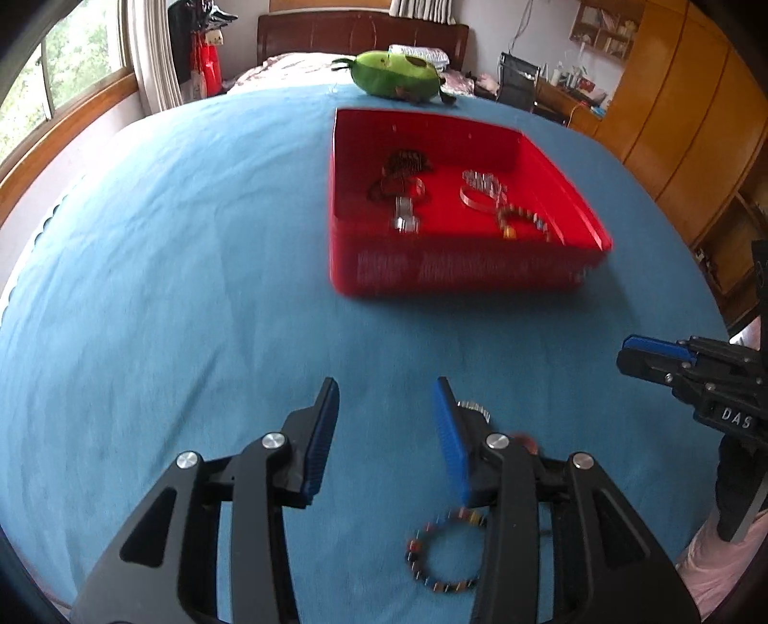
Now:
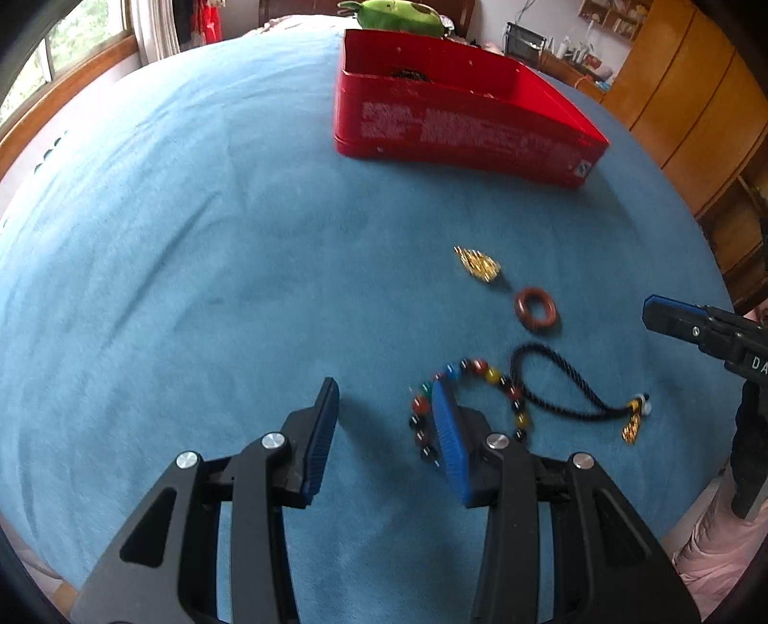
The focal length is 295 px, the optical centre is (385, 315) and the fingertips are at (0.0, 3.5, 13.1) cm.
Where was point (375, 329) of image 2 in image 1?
[378, 491]
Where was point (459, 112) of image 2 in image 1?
[456, 252]
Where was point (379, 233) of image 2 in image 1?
[379, 400]
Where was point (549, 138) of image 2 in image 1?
[549, 257]
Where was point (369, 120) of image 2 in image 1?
[365, 269]
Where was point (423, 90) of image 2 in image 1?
[418, 239]
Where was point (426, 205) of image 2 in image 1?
[422, 358]
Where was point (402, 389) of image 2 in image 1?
[400, 537]
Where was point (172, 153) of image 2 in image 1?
[170, 278]
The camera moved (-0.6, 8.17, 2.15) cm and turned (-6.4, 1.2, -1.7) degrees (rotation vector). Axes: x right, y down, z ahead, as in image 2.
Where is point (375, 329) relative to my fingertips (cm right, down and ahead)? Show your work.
In image 1: (378, 491)
Lens distortion: too large to triangulate
Depth ≈ 14.7 cm
Right of the camera = (x - centre x) * depth / focal length = (375 - 385) * 14.7 / 295 = -0.5 cm
Down from the camera = (y - centre y) * depth / focal length = (329 - 315) * 14.7 / 295 = 0.7 cm
From the fingertips = (right, down, depth) - fingertips = (-0.5, 0.7, 14.7) - (0.0, 3.5, 13.1) = (-0.5, -2.8, 1.6) cm
Would closing now pinch that exact spot? no
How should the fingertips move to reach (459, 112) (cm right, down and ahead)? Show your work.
In image 1: (456, 252)
Lens distortion: too large to triangulate
Depth ≈ 17.0 cm
Right of the camera ≈ 5.3 cm
Down from the camera ≈ -14.5 cm
From the fingertips = (right, down, depth) - fingertips = (5.3, -14.5, 17.0) - (0.0, 3.5, 13.1) = (5.3, -18.0, 3.9) cm
Would closing now pinch that exact spot? no
